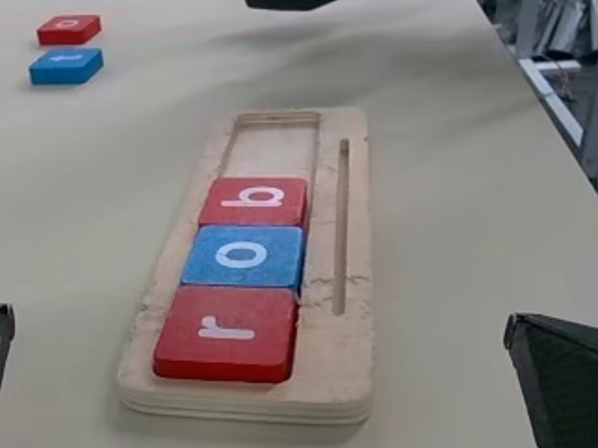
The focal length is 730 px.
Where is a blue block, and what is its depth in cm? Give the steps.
Position in the image: (231, 255)
Edge pixels: (193, 254), (304, 258)
Apparent span = √((304 − 193)² + (258 − 254)²) = 111 px
Actual span ≈ 3.0 cm
Depth = focal length × actual span / apparent span = 730 × 3.0 / 111 = 19.7 cm
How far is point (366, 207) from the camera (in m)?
0.22
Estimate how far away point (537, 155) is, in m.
0.26
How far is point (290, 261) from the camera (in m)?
0.19
